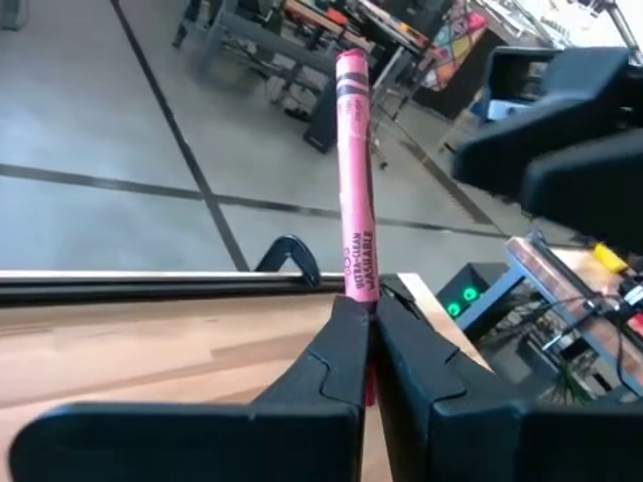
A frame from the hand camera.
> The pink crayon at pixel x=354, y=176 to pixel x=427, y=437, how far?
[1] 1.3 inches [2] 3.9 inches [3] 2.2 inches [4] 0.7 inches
[3] 2.2 inches
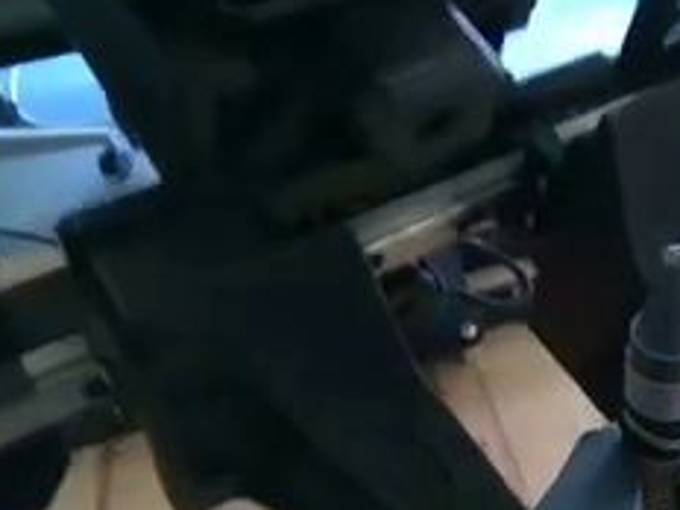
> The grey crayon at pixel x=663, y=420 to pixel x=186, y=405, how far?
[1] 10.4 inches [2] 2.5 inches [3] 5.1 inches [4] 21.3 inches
[2] 2.5 inches
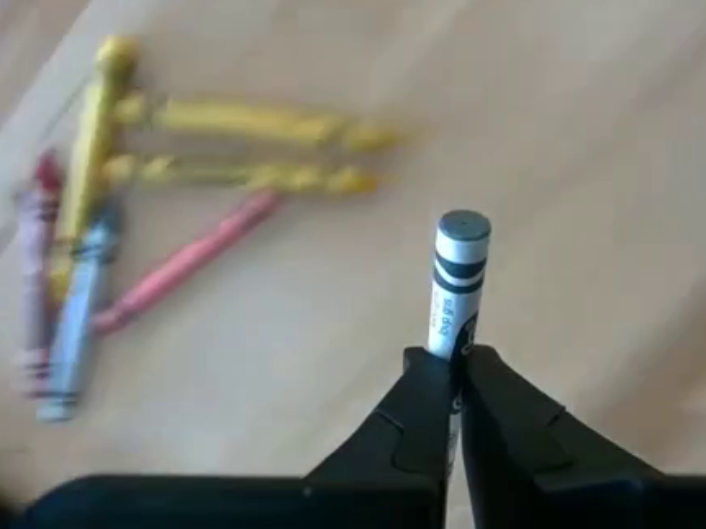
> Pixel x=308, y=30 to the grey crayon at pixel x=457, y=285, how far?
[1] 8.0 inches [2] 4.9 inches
[2] 4.9 inches
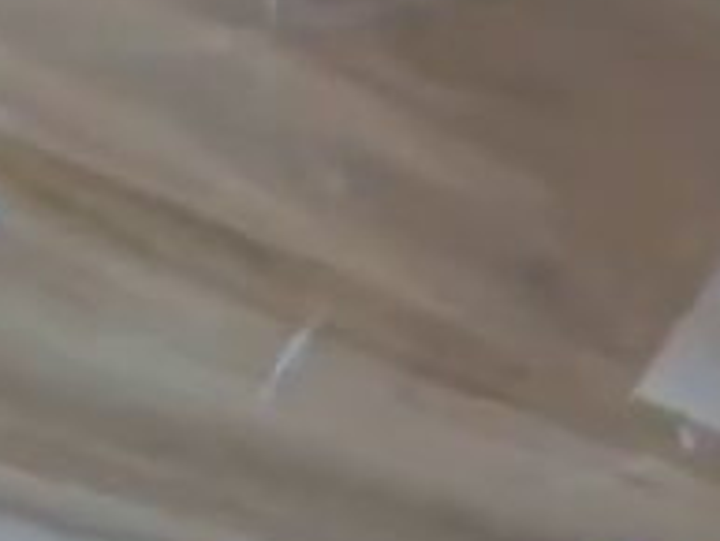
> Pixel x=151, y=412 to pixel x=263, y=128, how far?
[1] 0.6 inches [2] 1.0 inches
[2] 1.0 inches
